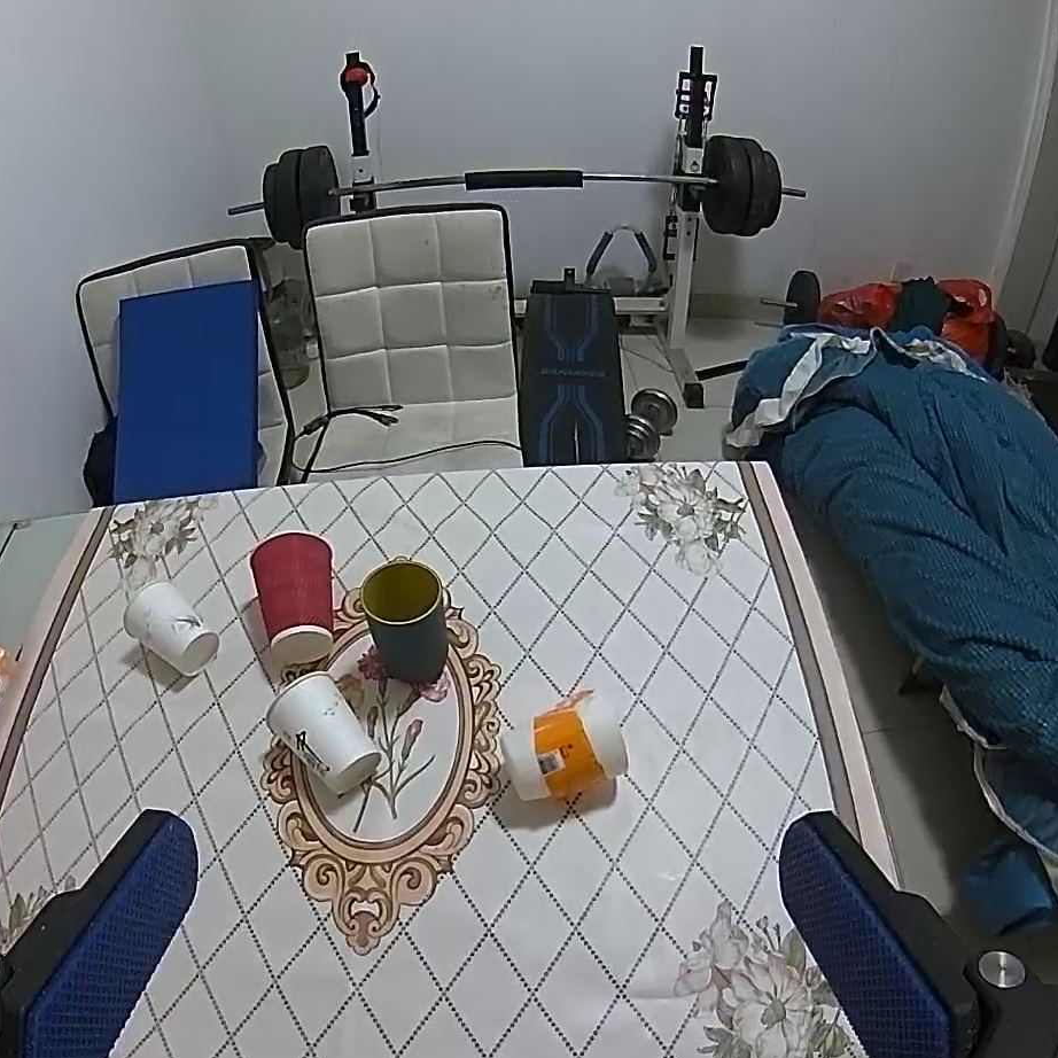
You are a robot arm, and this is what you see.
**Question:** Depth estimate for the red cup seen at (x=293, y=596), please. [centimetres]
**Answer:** 66.8 cm.

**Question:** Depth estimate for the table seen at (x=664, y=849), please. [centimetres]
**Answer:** 56.2 cm.

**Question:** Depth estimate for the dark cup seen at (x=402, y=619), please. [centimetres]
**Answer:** 64.2 cm.

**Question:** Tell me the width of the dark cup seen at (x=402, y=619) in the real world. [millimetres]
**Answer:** 66 mm, roughly.

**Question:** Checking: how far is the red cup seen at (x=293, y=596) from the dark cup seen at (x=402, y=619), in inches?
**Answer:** My estimate is 4.5 in.

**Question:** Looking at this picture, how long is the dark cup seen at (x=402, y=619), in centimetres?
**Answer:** 11.9 cm, roughly.

